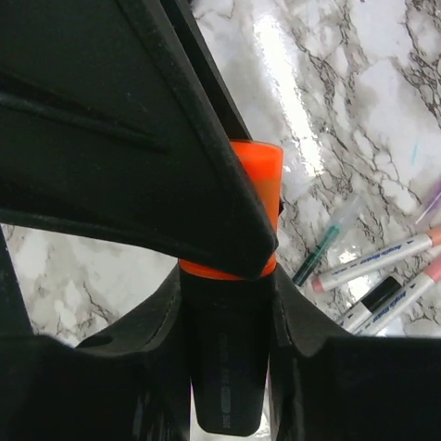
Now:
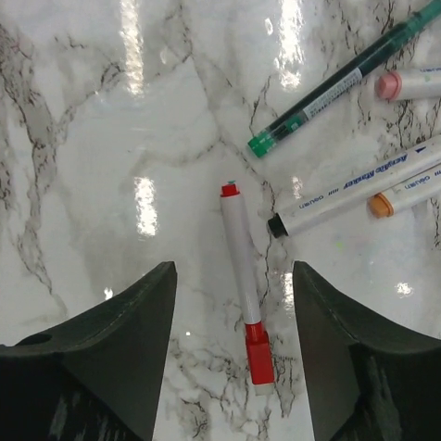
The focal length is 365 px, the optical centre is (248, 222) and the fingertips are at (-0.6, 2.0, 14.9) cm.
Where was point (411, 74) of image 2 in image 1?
[327, 278]
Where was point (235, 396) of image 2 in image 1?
out of view
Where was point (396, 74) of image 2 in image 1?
[319, 280]
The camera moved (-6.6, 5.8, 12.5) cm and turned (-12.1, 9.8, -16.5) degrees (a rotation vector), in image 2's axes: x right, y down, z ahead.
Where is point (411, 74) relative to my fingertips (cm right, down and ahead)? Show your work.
Same point in image 1: (327, 278)
Lens distortion: small
Corrected for the turn = (327, 278) rotated by (12.1, -9.8, 16.5) degrees = (256, 212)
Disparity in x = 256 - 411 = -155 px
Pixels from centre = 256 - 248 = 8 px
Depth = (focal length * move right - pixels from centre * move ahead) / disparity = (365 * (-6.6) - 8 * 12.5) / (-155) = (-2409 - 100) / (-155) = -2509 / (-155) = 16.2 cm
Right of the camera ≈ 7.4 cm
Down from the camera ≈ -6.6 cm
From the fingertips = (right, down, depth) - fingertips = (7.4, -6.6, 16.2) - (-0.6, 2.0, 14.9) = (8.0, -8.6, 1.3) cm
Between the fingers? no
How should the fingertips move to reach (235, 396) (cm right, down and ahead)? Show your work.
Same point in image 1: out of view, so can't triangulate
Depth ≈ 20.6 cm
Right of the camera = (x - centre x) * depth / focal length = (235 - 248) * 20.6 / 365 = -0.7 cm
Down from the camera = (y - centre y) * depth / focal length = (396 - 222) * 20.6 / 365 = 9.8 cm
From the fingertips = (right, down, depth) - fingertips = (-0.7, 9.8, 20.6) - (-0.6, 2.0, 14.9) = (-0.1, 7.8, 5.7) cm
Between the fingers? no
